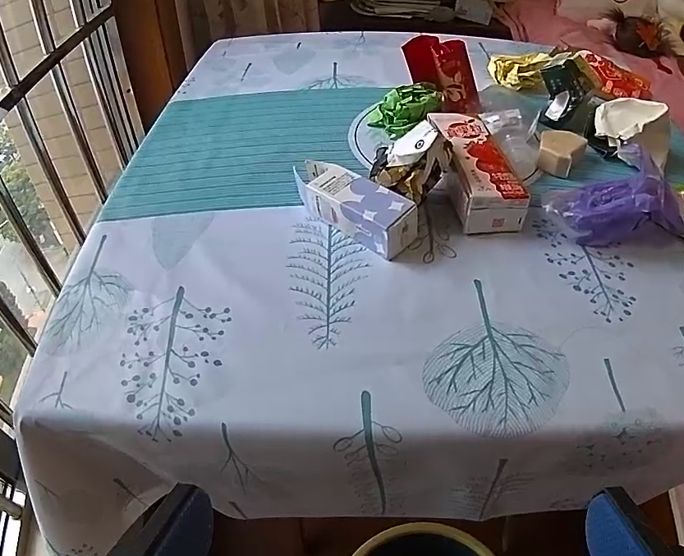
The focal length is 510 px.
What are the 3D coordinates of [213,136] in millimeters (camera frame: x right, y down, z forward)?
(-146, -162, 547)

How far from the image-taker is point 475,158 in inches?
16.49

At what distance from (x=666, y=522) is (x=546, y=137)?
2.037 ft

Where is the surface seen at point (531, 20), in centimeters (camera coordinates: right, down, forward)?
(51.8, -77.1, 126.4)

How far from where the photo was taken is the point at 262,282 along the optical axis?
0.389 metres

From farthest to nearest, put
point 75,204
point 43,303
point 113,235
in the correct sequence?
point 75,204, point 43,303, point 113,235

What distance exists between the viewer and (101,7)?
833mm

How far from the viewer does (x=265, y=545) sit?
2.826 ft

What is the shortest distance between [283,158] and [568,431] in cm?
36.9

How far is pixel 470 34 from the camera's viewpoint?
1308mm

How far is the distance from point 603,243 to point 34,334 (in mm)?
783

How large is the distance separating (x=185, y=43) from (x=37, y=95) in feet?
1.502

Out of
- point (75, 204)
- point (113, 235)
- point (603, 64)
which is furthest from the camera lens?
point (75, 204)

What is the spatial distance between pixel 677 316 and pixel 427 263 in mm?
213

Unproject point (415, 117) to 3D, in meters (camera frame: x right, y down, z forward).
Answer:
(0.073, -0.170, 0.509)

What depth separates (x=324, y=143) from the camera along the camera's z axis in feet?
1.709

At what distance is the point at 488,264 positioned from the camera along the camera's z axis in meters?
0.391

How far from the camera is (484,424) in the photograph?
29.5cm

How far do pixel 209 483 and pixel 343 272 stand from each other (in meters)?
0.193

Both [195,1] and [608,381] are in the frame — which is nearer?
[608,381]

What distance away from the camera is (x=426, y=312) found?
36.1 centimetres

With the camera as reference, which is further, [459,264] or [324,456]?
[459,264]

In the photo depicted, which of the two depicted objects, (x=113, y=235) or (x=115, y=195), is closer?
(x=113, y=235)
